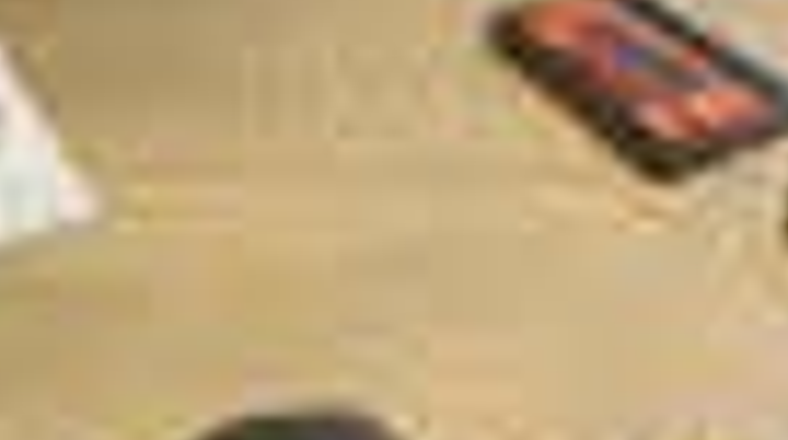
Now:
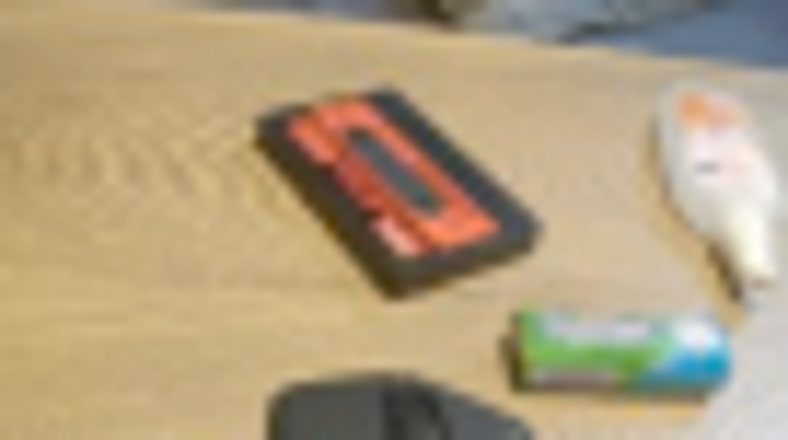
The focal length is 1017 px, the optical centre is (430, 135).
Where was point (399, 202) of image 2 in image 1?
[657, 85]
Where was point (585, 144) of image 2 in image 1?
out of view
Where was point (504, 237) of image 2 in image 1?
[769, 114]
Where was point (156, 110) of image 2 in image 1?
[375, 24]
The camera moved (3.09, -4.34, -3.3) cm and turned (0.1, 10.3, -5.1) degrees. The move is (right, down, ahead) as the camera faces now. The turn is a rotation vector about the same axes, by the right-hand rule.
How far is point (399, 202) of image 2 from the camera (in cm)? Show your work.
In image 1: (657, 85)
Lens distortion: small
Corrected for the turn = (657, 85) rotated by (-0.1, -10.3, 5.1) degrees = (474, 100)
Parallax in y = 100 - 202 = -102 px
Pixels from centre = 100 - 135 = -35 px
Depth = (focal length · move down - pixels from centre · move ahead) / parallax = (1017 · (-4.34) - (-35) · (-3.3)) / (-102) = (-4413.78 - 115.5) / (-102) = -4529.28 / (-102) = 44.4 cm
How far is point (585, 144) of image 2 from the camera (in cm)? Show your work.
In image 1: out of view, so can't triangulate
Depth ≈ 54.2 cm
